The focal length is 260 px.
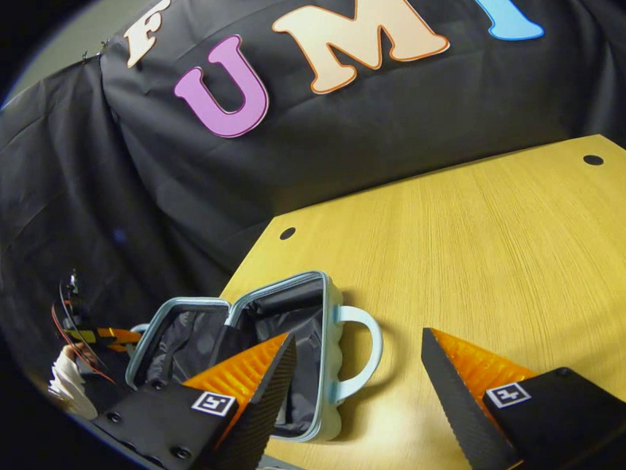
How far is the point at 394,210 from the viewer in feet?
1.989

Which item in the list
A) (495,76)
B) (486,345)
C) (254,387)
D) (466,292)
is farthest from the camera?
(495,76)

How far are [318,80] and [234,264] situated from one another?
836mm

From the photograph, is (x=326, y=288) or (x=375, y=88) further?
(x=375, y=88)

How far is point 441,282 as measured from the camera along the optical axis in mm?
382

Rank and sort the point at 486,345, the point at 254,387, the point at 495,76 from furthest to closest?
1. the point at 495,76
2. the point at 486,345
3. the point at 254,387

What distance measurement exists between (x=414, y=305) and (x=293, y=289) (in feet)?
0.689

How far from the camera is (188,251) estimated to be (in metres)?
0.965

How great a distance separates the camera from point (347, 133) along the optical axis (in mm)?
614

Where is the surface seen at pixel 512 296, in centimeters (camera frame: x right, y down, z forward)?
(29.1, 11.0, 28.5)

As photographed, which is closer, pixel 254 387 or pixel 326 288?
pixel 254 387

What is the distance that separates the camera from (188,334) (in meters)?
0.485

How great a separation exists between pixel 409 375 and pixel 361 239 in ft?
1.192

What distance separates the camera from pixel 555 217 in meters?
0.327

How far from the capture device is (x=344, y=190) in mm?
745

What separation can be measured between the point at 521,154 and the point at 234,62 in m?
0.858

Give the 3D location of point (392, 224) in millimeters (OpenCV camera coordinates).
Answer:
(183, -28, 571)

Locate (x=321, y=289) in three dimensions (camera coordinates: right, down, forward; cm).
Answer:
(1.3, 10.4, 42.3)

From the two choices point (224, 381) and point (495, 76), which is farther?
point (495, 76)

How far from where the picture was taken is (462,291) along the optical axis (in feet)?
1.137

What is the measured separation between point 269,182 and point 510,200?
66.2cm

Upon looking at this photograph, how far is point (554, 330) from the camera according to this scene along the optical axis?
203mm

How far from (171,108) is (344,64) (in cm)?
57.8
